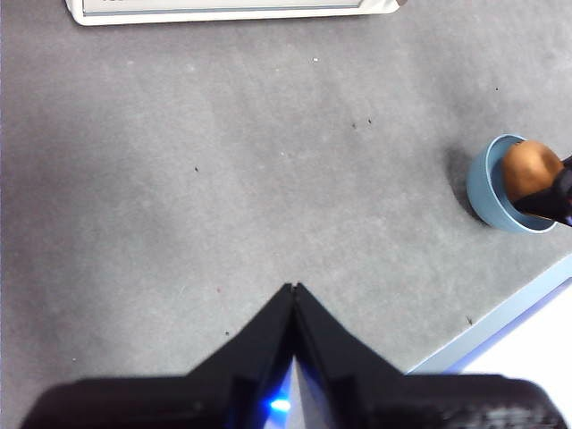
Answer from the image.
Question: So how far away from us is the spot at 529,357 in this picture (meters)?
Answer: approximately 0.471 m

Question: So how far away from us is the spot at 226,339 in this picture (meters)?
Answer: approximately 0.339 m

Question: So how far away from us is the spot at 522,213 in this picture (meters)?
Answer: approximately 0.464 m

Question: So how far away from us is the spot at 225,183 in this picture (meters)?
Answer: approximately 0.378 m

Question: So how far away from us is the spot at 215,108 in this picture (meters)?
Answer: approximately 0.396 m

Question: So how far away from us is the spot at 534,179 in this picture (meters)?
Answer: approximately 0.445 m

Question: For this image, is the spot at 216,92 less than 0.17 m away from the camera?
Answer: no

